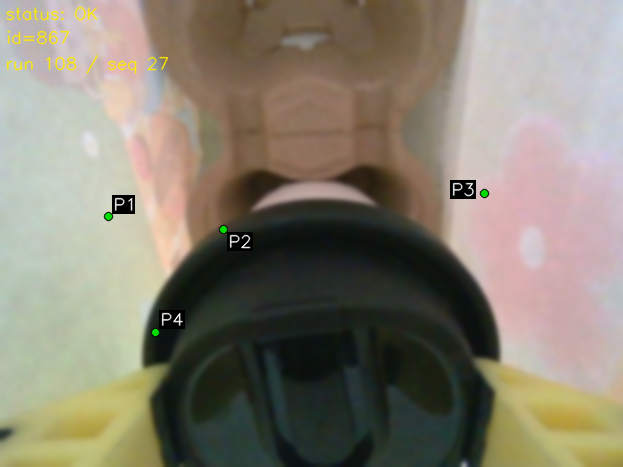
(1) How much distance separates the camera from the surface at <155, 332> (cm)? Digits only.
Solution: 9.1
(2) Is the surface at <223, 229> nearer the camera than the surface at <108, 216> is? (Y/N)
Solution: Y
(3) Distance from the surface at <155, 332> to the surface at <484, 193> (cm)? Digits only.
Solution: 17.1
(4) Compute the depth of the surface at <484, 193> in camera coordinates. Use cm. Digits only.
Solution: 19.6
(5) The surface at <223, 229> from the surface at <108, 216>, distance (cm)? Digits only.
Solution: 13.2
